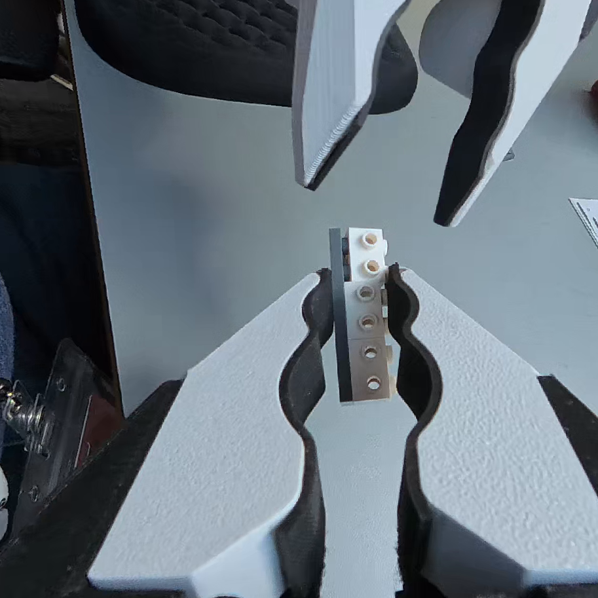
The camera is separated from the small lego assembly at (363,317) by 0.14 meters.
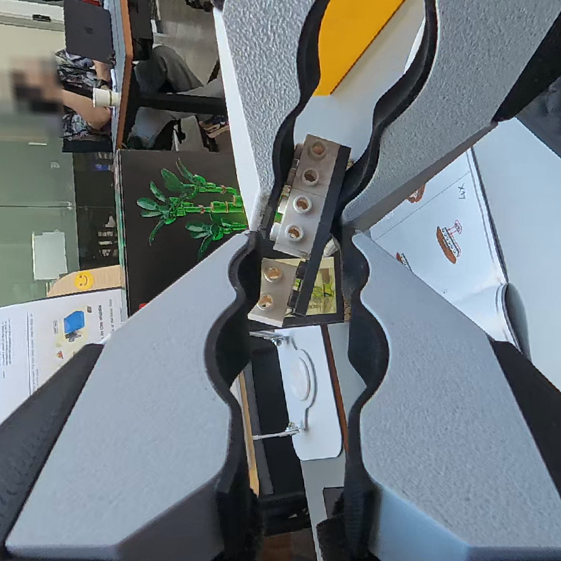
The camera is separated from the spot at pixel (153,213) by 0.55 meters.
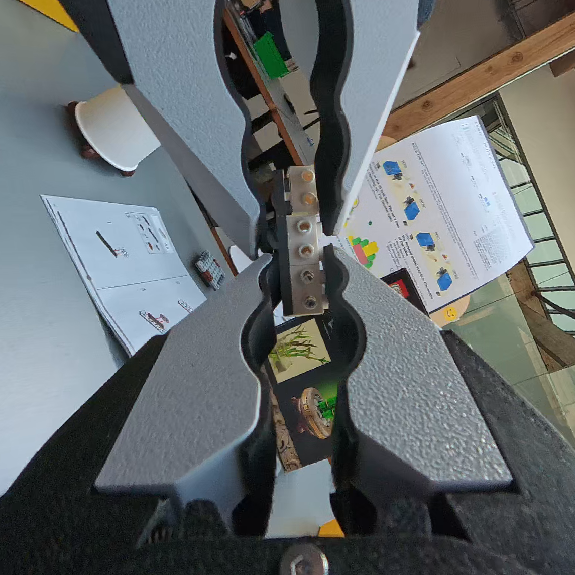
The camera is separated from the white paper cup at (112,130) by 0.45 meters.
